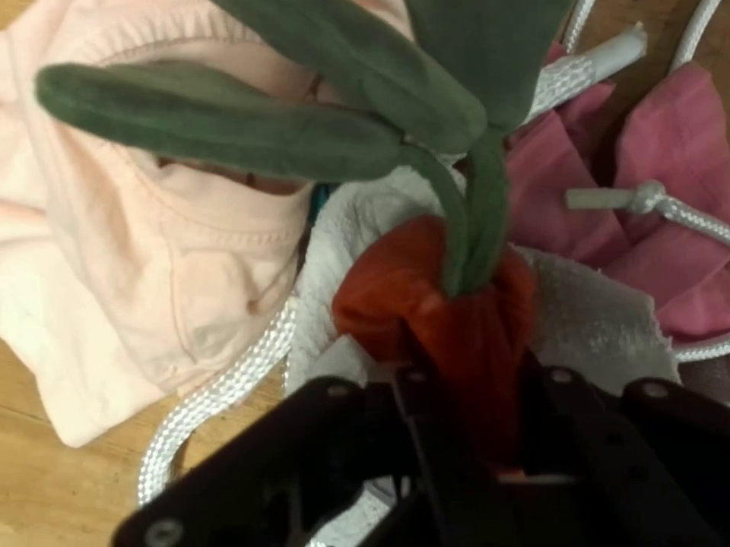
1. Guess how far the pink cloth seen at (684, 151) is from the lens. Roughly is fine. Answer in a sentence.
From the viewpoint of this photo, the pink cloth seen at (684, 151) is 205 millimeters away.
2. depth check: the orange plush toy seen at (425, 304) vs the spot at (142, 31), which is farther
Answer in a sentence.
In terms of distance to the camera, between the orange plush toy seen at (425, 304) and the spot at (142, 31) the larger belongs to the spot at (142, 31).
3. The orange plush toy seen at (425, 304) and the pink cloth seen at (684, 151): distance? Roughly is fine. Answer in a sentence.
Going straight from the orange plush toy seen at (425, 304) to the pink cloth seen at (684, 151) covers 133 millimeters.
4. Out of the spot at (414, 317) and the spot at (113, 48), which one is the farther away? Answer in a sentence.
Of the spot at (414, 317) and the spot at (113, 48), the one with the larger depth is the spot at (113, 48).
